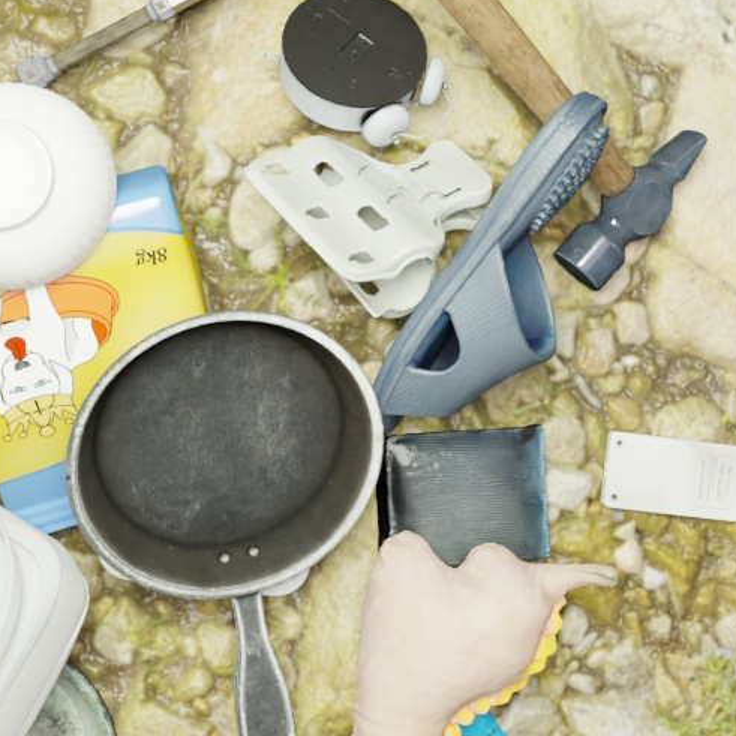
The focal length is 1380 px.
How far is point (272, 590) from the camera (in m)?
0.880
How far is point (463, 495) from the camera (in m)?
0.892
